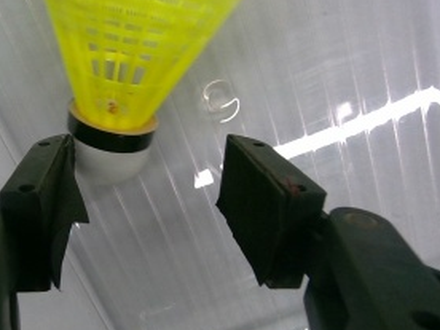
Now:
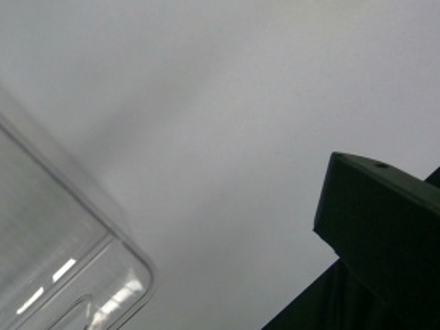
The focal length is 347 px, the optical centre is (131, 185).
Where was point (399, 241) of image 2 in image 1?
on the gripper
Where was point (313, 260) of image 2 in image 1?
out of view
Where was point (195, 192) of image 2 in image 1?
out of view
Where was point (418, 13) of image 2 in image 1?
out of view
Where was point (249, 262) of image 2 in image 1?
out of view
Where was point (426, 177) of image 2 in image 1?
out of view
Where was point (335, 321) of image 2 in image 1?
out of view
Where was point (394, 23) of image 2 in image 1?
out of view
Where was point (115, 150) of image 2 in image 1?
out of view
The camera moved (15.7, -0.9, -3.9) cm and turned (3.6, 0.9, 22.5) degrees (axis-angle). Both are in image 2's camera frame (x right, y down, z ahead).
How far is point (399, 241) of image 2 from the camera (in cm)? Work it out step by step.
Same point in image 1: it moves with the camera, so can't triangulate
Depth by eye ≈ 6.9 cm
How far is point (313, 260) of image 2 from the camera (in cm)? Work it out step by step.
Same point in image 1: out of view, so can't triangulate
Depth by eye ≈ 21.6 cm
